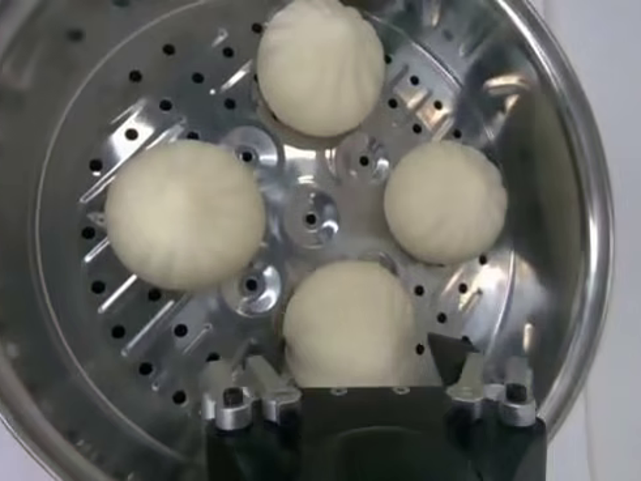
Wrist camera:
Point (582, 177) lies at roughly 222 millimetres from the camera.
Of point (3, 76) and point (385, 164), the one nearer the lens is point (3, 76).
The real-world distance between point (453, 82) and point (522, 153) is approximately 64 millimetres.
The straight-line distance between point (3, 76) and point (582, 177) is 269 millimetres.
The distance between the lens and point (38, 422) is 149 millimetres.
